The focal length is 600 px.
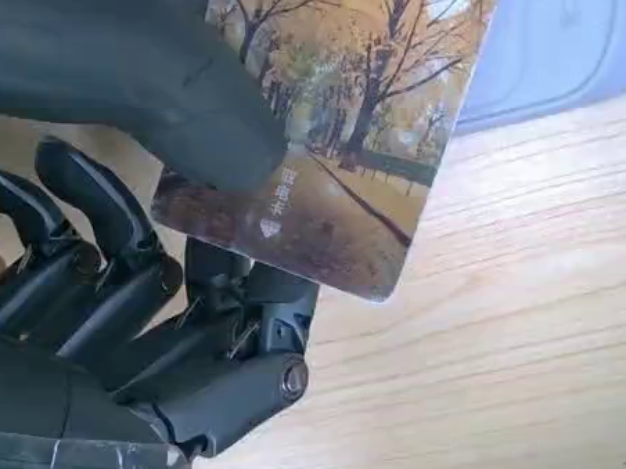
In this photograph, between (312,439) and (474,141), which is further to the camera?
(312,439)

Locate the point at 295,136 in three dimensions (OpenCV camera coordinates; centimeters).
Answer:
(-0.4, -2.0, 12.2)

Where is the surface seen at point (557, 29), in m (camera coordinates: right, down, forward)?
(0.057, -0.048, 0.146)

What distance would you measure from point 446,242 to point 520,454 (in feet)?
0.402

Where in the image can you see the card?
(340, 90)

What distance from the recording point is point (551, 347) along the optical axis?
22.3cm

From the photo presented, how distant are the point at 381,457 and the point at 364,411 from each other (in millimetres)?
33

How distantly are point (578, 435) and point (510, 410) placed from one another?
34mm

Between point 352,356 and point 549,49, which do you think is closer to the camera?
point 549,49

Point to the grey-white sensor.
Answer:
(587, 6)

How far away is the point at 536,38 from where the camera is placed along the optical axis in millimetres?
147

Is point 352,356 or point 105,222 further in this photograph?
point 352,356

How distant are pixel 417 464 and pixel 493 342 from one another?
8.0cm

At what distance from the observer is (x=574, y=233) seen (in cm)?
19.3

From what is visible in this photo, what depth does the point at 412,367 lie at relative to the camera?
0.229 metres

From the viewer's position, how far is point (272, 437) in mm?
256

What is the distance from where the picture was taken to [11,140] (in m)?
0.170

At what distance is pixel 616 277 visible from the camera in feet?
0.669

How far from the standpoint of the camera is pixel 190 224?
12.5 centimetres
